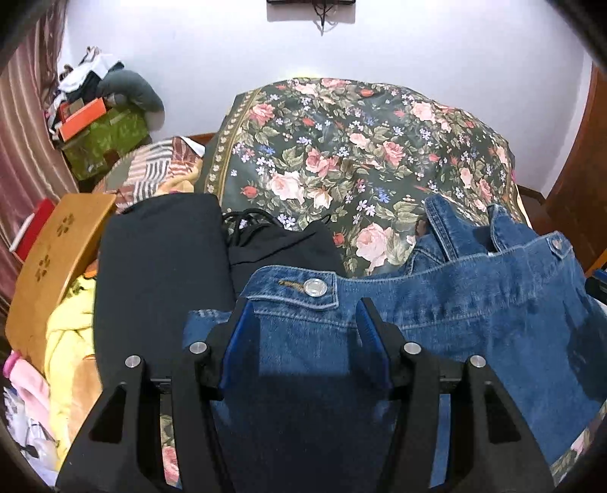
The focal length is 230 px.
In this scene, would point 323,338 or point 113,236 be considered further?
point 113,236

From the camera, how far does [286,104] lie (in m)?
0.384

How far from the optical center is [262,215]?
30.7 cm

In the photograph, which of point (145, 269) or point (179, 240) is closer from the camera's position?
point (145, 269)

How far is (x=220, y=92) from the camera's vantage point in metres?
1.025

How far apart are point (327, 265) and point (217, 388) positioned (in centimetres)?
17.5

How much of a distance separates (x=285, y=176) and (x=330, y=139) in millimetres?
127

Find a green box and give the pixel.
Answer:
(106, 140)

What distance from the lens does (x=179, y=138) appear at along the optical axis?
2.064ft

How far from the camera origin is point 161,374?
0.203 feet

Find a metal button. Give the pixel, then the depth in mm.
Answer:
(316, 287), 155 mm

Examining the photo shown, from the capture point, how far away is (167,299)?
173 millimetres

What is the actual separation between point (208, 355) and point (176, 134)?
5.159 feet

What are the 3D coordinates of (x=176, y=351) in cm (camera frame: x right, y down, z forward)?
(-9.7, 8.1, 14.4)

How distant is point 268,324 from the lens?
13.7 cm

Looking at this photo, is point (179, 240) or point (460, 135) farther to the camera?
point (460, 135)

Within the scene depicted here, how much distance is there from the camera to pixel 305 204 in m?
0.322

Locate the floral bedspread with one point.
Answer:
[342,152]

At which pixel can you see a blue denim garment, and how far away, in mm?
(474,315), 122 mm

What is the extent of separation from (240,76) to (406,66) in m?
0.864

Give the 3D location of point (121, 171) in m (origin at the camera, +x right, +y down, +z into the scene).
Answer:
(-0.667, -0.270, 0.629)

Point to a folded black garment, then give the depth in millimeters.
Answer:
[159,266], 195 millimeters

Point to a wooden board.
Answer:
(53, 266)
